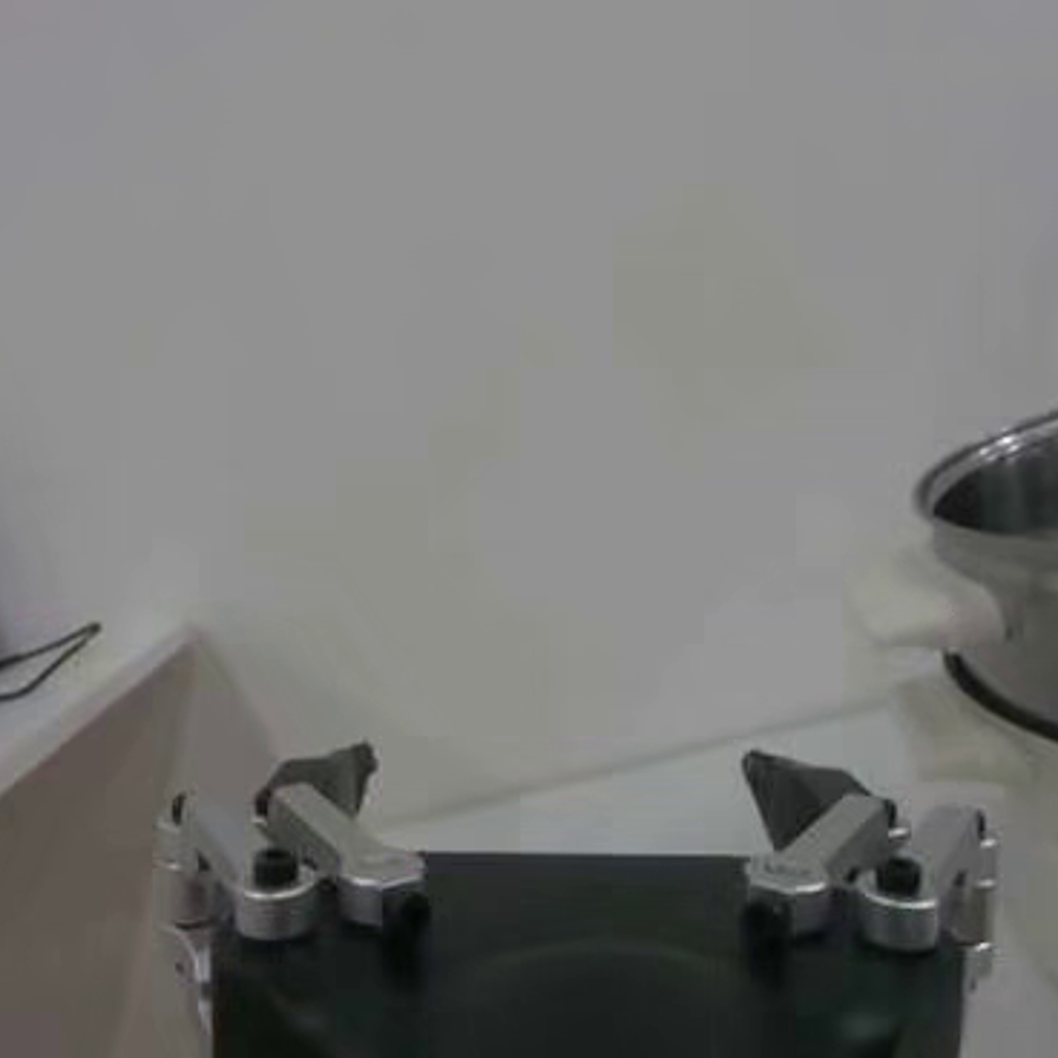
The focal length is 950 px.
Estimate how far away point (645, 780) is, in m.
0.695
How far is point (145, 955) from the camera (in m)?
0.803
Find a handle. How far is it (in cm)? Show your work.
Position in the image: (918, 605)
Edge pixels: (846, 599), (993, 599)
Apparent span = 993 - 846 = 147 px
Real span ≈ 5.5 cm
Distance = focal length * real span / apparent span = 950 * 5.5 / 147 = 35.5 cm
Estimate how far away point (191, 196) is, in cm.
66.5
